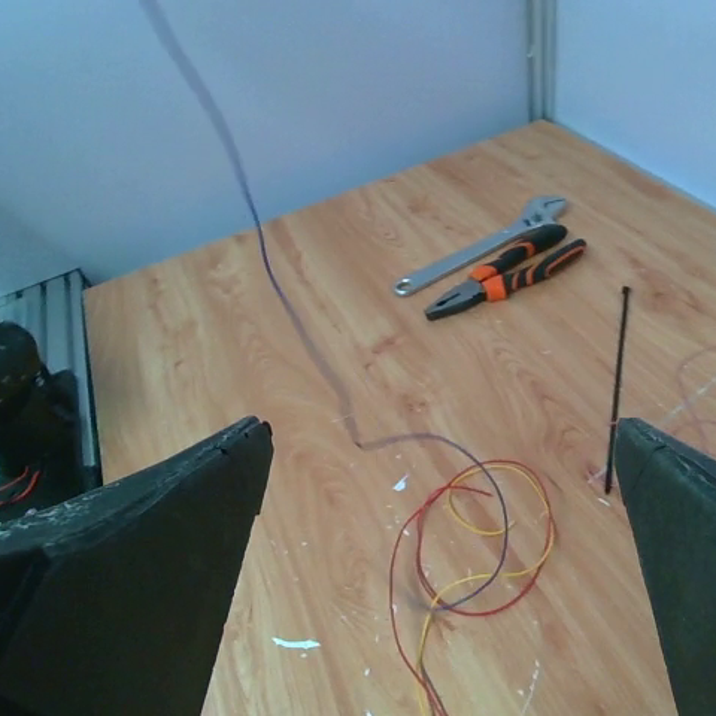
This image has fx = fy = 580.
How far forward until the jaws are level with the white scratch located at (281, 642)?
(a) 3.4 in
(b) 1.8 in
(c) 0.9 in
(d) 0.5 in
c
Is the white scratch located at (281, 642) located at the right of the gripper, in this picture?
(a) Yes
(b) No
b
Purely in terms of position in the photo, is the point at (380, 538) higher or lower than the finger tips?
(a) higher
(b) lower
b
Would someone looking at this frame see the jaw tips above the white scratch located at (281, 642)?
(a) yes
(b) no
a
